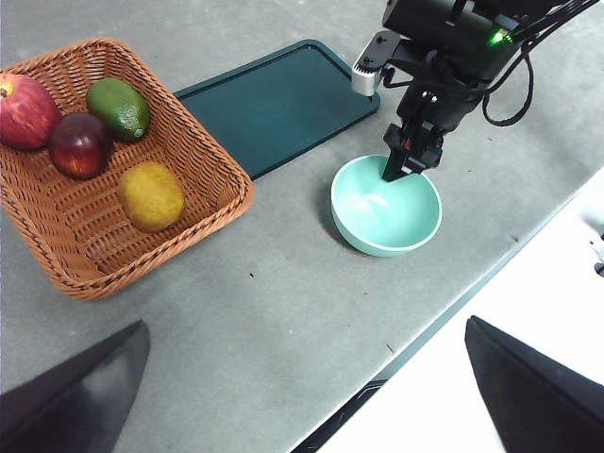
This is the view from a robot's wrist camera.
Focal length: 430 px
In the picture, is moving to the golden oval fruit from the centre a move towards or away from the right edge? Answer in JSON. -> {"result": "away from"}
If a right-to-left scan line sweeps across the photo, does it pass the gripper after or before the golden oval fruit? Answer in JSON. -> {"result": "before"}
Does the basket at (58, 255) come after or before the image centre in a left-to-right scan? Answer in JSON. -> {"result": "before"}
